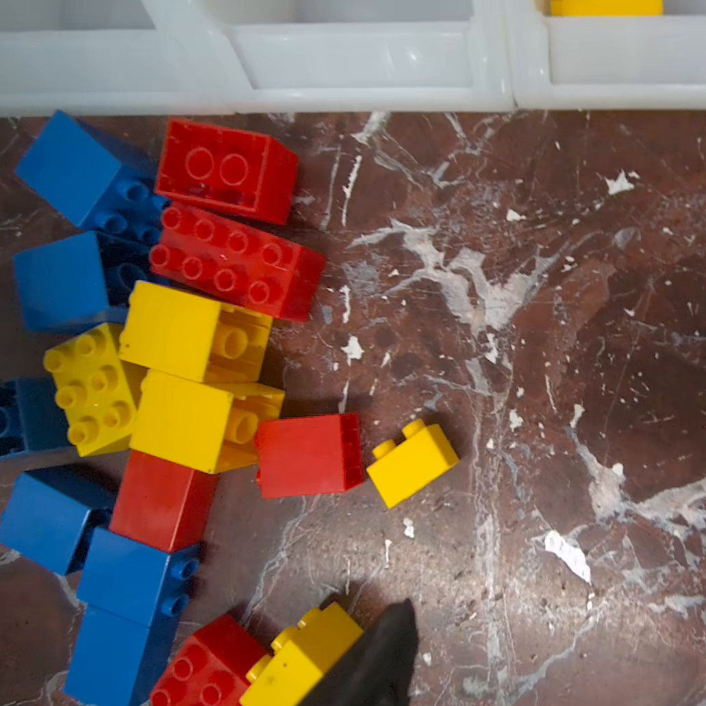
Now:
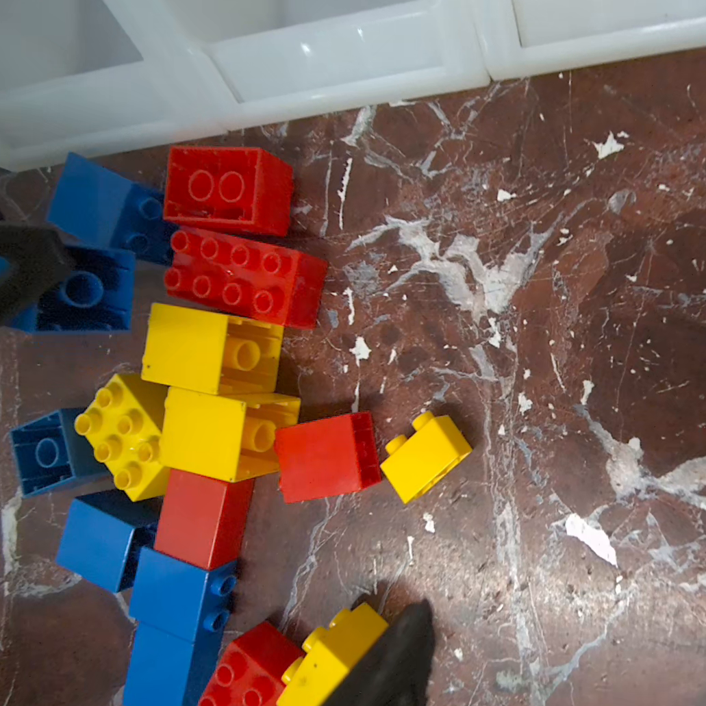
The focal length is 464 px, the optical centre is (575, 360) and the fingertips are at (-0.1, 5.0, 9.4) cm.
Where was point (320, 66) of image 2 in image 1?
[346, 67]
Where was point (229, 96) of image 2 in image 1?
[244, 80]
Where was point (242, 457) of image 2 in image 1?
[223, 448]
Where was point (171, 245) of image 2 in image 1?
[161, 221]
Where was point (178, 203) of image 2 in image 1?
[172, 177]
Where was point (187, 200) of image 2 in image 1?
[182, 176]
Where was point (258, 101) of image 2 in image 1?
[275, 90]
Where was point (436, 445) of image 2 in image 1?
[425, 453]
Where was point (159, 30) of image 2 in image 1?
[177, 3]
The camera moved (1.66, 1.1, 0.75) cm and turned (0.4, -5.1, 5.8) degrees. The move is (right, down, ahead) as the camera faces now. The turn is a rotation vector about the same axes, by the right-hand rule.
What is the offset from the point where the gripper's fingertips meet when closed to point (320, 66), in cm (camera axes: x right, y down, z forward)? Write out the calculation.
In image 1: (346, 67)
Lens distortion: small
With the camera's turn undone = (346, 67) rotated by (-0.4, 5.1, -5.8) degrees = (370, 105)
Shift in x = 370 - 320 = 50 px
Pixels from centre = 370 - 575 = -205 px
Depth = (focal length * move right - pixels from centre * move ahead) / shift = (464 * 1.66 - (-205) * 0.75) / 50 = (770.24 - (-153.75)) / 50 = 923.99 / 50 = 18.5 cm
Right of the camera ≈ -10.1 cm
Down from the camera ≈ -11.0 cm
From the fingertips = (right, down, depth) - fingertips = (-10.1, -11.0, 18.5) - (-0.1, 5.0, 9.4) = (-10.0, -16.0, 9.1) cm
Between the fingers? no
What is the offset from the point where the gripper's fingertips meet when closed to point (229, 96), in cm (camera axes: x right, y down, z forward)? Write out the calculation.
In image 1: (244, 80)
Lens distortion: small
With the camera's turn undone = (244, 80) rotated by (-0.4, 5.1, -5.8) degrees = (280, 131)
Shift in x = 280 - 229 = 51 px
Pixels from centre = 280 - 575 = -295 px
Depth = (focal length * move right - pixels from centre * move ahead) / shift = (464 * 1.66 - (-295) * 0.75) / 51 = (770.24 - (-221.25)) / 51 = 991.49 / 51 = 19.4 cm
Right of the camera ≈ -14.5 cm
Down from the camera ≈ -10.4 cm
From the fingertips = (right, down, depth) - fingertips = (-14.5, -10.4, 19.4) - (-0.1, 5.0, 9.4) = (-14.4, -15.4, 10.0) cm
Between the fingers? no
